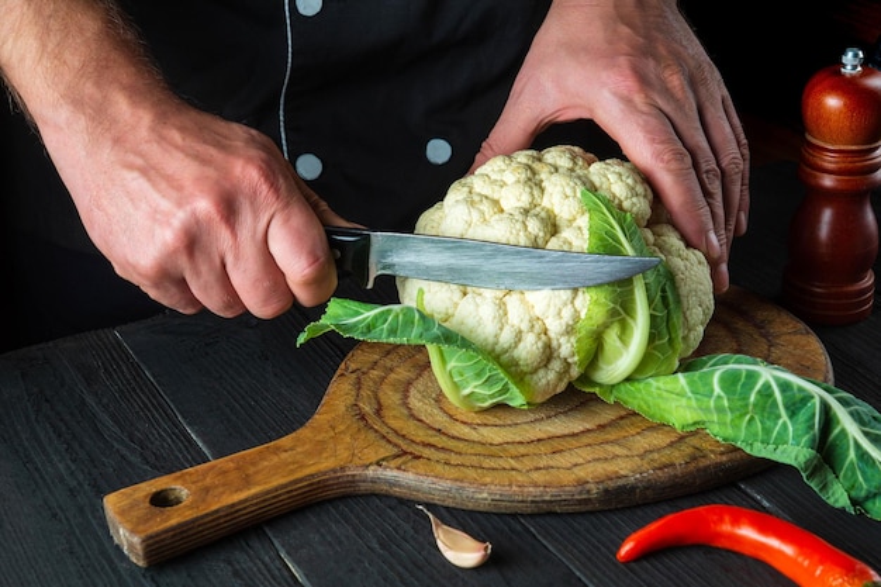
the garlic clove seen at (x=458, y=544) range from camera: 33 inches.
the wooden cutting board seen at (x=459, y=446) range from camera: 35 inches.
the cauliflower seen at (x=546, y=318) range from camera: 36 inches.
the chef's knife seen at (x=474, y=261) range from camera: 36 inches.
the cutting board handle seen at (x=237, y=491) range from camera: 33 inches.
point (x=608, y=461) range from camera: 35 inches.
